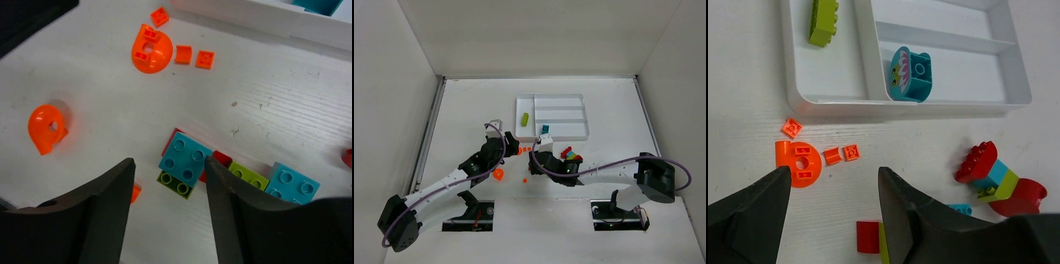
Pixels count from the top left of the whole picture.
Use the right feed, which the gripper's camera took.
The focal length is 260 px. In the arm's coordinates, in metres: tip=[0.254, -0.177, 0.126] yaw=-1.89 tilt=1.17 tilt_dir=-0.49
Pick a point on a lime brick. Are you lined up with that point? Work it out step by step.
Lime brick: pixel (823, 13)
Spot straight below the gripper: (795, 188)
Error right in the image ≈ 0.013 m
Error up in the image ≈ 0.180 m
Image right, in the arm's axes = (cos(yaw), sin(yaw)) = (cos(-1.89), sin(-1.89)) = (-0.314, -0.949)
Image up, in the arm's axes = (-sin(yaw), cos(yaw)) = (0.949, -0.314)
Move = error right * image right + error up * image up = 0.013 * (-0.314, -0.949) + 0.180 * (0.949, -0.314) = (0.167, -0.069) m
Goal = tip + move = (0.254, -0.177) + (0.167, -0.069) = (0.421, -0.246) m
Length of the move = sqrt(0.167^2 + (-0.069)^2) = 0.181 m
Lined up (within 0.02 m)? 0.181 >= 0.02, so no
